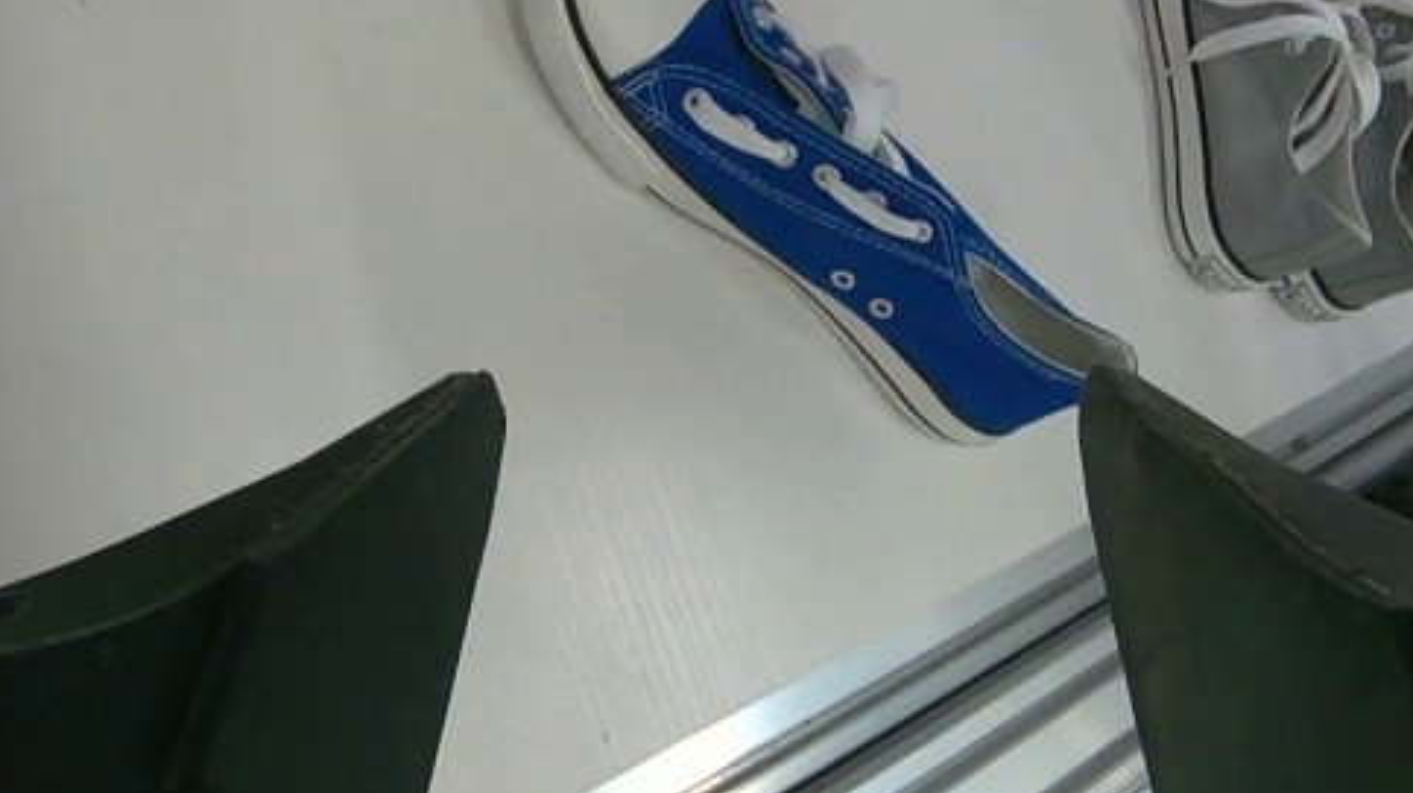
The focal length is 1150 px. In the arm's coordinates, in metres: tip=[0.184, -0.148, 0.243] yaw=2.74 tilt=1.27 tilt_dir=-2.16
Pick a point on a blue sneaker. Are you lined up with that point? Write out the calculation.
Blue sneaker: pixel (753, 133)
Going straight down, the gripper lands at: (398, 547)
Error right in the picture ≈ 0.085 m
Error up in the picture ≈ 0.130 m
Picture right, in the arm's axes = (cos(yaw), sin(yaw)) = (cos(2.74), sin(2.74)) = (-0.920, 0.391)
Picture up, in the arm's axes = (-sin(yaw), cos(yaw)) = (-0.391, -0.920)
Move = error right × picture right + error up × picture up = 0.085 × (-0.920, 0.391) + 0.130 × (-0.391, -0.920) = (-0.129, -0.086) m
Target = tip + move = (0.184, -0.148) + (-0.129, -0.086) = (0.055, -0.234) m
Distance to move = √((-0.129)² + (-0.086)²) = 0.155 m
Lined up (within 0.02 m)? 0.155 ≥ 0.02, so no
